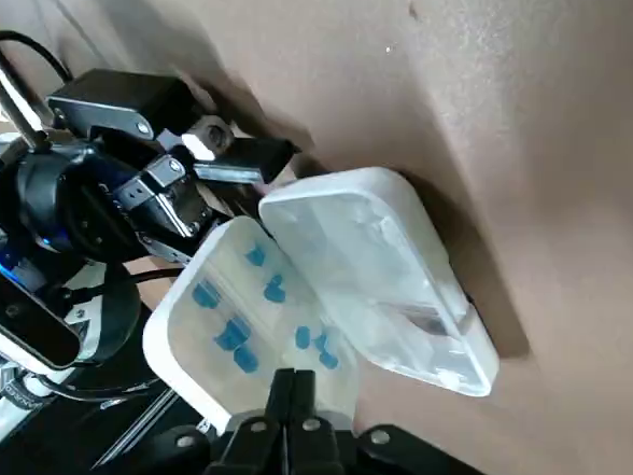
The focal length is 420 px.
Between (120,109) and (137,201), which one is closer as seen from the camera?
(120,109)

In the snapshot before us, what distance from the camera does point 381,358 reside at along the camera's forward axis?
203 millimetres

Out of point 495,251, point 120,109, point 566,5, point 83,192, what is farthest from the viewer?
point 83,192

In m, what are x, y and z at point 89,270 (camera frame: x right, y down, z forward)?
(-0.146, 0.022, 0.269)

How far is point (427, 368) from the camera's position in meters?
0.18

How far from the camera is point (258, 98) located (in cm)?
15.9

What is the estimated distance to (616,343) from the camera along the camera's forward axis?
125mm

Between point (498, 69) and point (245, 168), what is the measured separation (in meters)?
0.10

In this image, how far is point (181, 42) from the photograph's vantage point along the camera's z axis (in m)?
0.17

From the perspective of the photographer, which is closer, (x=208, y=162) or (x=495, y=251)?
(x=495, y=251)

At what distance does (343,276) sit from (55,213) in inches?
6.00

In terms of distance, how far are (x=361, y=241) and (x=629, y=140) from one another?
0.274ft

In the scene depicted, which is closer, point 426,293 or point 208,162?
point 426,293

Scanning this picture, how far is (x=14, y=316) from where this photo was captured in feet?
0.68

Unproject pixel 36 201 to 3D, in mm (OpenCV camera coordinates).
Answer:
(-146, -19, 217)

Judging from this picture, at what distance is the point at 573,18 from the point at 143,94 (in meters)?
0.14

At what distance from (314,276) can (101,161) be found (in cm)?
11.5

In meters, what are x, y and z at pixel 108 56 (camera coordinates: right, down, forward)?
(-0.109, -0.095, 0.220)

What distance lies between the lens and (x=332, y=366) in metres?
0.20

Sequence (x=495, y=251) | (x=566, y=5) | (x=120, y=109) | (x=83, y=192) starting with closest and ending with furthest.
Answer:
1. (x=566, y=5)
2. (x=495, y=251)
3. (x=120, y=109)
4. (x=83, y=192)

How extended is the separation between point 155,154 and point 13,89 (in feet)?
0.89

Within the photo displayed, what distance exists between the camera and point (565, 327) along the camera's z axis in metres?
0.14

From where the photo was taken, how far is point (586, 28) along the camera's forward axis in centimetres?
7.7
